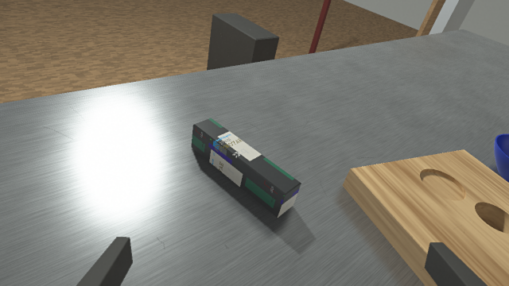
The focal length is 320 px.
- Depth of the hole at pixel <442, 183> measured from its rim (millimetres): 4
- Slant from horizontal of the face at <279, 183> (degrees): 1
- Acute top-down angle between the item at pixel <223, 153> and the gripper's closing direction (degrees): 42
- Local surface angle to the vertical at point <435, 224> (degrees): 90
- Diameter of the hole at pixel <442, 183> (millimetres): 39
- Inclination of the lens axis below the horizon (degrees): 36
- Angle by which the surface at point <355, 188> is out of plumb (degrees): 0
